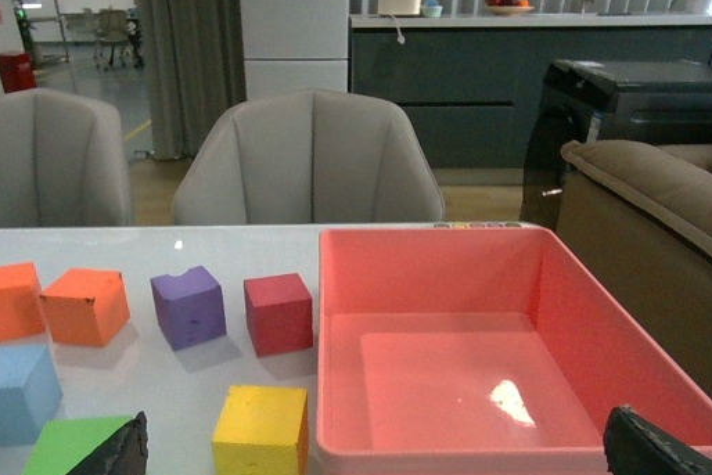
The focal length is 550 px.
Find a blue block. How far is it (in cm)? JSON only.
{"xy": [4, 396], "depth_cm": 43.7}
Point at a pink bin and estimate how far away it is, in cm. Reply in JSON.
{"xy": [478, 357], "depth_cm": 55.8}
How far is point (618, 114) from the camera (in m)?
1.72
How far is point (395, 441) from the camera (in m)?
0.46
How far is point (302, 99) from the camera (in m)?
1.06
